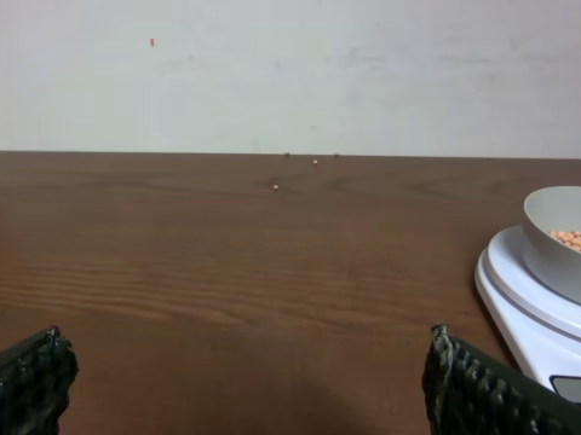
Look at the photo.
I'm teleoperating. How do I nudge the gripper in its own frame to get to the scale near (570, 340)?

right 0.218 m, down 0.120 m and forward 0.133 m

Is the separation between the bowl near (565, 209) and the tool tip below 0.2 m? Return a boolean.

false

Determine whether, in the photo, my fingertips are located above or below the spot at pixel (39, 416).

above

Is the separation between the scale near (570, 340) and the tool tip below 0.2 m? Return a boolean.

false

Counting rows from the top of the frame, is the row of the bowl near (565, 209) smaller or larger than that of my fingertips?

smaller

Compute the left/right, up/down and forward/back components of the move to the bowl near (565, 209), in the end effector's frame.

right 0.266 m, down 0.066 m and forward 0.230 m

